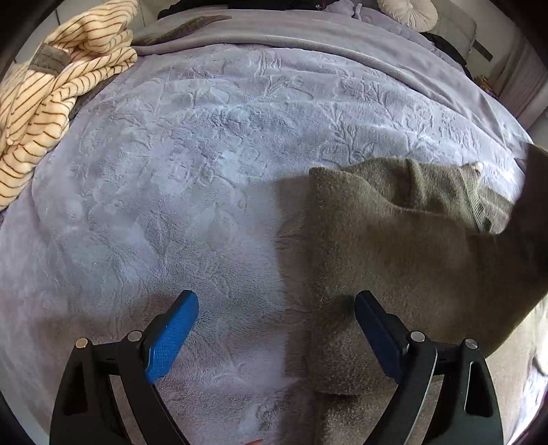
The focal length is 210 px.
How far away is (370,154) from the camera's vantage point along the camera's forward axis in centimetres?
17.4

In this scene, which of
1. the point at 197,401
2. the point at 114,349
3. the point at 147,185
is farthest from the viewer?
the point at 147,185

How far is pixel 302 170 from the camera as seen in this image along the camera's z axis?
167mm

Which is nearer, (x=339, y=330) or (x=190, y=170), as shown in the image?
(x=339, y=330)

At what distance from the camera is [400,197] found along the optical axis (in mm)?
151

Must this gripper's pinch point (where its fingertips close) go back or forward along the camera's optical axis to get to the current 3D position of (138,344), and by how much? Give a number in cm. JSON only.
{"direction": "back", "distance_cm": 6.9}

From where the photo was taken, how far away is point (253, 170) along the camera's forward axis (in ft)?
0.543

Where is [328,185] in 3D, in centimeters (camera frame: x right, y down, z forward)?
(3.9, -3.4, 14.5)

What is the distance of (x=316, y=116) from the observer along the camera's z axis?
0.184 meters

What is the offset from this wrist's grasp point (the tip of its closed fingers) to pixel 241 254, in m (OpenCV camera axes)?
(-0.022, -0.020, 0.012)

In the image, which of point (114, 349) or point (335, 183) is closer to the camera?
point (114, 349)

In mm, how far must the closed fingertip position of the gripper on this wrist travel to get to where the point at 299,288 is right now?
17

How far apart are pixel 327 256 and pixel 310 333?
0.051 metres

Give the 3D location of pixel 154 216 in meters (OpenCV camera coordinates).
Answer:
(-0.096, -0.013, 0.148)

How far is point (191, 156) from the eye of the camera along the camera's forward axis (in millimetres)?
168

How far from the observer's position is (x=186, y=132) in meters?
0.176

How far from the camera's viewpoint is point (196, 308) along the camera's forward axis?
0.112 meters

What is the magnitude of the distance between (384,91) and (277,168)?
0.213m

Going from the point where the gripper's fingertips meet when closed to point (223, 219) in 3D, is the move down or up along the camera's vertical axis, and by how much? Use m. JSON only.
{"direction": "up", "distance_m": 0.045}

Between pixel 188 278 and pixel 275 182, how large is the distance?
9.8cm

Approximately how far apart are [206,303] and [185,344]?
3.4 centimetres

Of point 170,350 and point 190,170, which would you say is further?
point 190,170

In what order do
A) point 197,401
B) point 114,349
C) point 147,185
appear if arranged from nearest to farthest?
1. point 114,349
2. point 197,401
3. point 147,185

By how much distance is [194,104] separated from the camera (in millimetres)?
190

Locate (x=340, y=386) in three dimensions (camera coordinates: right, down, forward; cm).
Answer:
(4.1, 9.4, 9.9)

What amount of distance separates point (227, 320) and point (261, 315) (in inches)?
0.90

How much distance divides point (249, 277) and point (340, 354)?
7.7cm
